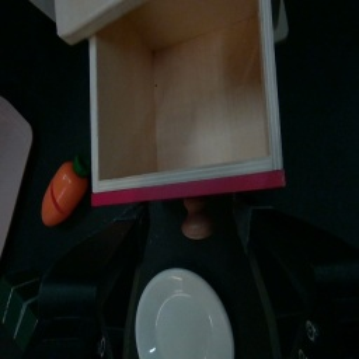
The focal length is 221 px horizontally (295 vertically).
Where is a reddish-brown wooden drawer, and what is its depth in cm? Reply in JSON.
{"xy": [182, 105], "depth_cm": 20.1}
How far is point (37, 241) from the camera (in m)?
0.272
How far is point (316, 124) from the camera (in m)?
0.167
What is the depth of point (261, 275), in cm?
11.1
